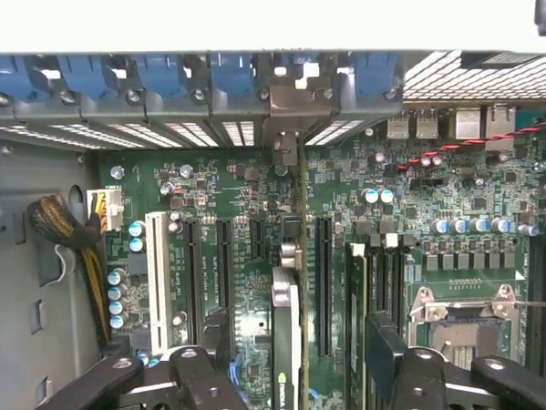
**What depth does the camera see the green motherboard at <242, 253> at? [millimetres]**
226

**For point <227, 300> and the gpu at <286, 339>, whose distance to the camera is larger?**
point <227, 300>

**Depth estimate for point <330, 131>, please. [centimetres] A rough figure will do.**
16

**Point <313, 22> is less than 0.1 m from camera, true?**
Yes.

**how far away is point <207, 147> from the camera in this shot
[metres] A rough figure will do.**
0.22

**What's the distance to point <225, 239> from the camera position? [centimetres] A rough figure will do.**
22

